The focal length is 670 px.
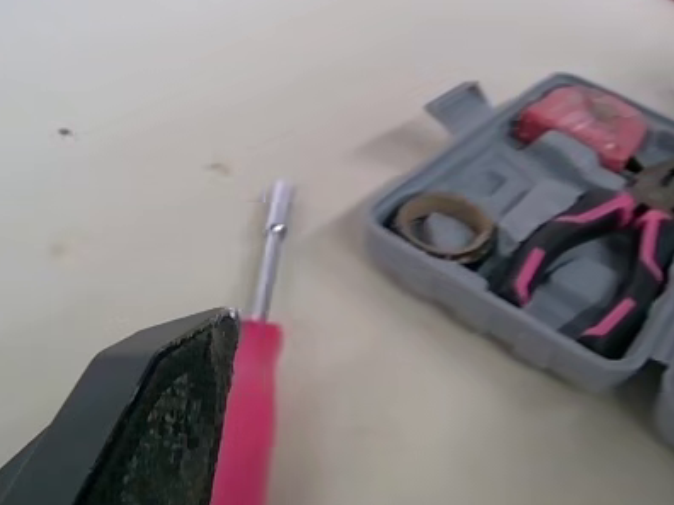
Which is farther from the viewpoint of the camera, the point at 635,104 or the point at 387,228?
the point at 635,104

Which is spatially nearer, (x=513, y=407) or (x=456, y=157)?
(x=513, y=407)

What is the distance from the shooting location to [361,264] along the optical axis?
0.276 m

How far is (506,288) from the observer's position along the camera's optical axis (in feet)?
0.803

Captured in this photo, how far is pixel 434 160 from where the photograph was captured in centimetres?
29.9

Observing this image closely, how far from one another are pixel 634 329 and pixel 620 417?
0.032 meters

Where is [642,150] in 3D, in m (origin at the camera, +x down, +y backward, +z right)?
(-0.053, -0.344, 0.160)

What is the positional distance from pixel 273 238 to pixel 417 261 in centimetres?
6.0

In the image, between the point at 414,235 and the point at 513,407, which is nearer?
the point at 513,407

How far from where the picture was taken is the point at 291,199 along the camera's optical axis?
30.0 centimetres

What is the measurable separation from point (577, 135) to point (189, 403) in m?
0.297

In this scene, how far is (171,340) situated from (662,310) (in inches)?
8.16

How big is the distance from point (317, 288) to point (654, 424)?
0.131 m

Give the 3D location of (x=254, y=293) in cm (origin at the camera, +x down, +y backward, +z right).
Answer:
(1.5, -25.5, -3.0)

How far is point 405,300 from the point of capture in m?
0.263

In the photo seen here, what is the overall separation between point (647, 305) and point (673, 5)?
1.438ft

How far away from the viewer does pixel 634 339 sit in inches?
9.29

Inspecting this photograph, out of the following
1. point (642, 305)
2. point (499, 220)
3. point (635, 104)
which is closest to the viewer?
point (642, 305)

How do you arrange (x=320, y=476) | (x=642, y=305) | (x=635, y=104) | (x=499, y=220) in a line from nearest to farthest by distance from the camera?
(x=320, y=476)
(x=642, y=305)
(x=499, y=220)
(x=635, y=104)

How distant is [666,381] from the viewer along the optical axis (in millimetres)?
213

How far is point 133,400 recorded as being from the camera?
6.9cm

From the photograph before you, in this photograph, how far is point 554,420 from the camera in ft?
0.739

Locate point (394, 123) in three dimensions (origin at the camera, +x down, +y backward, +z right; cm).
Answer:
(-6.9, -36.7, 3.1)
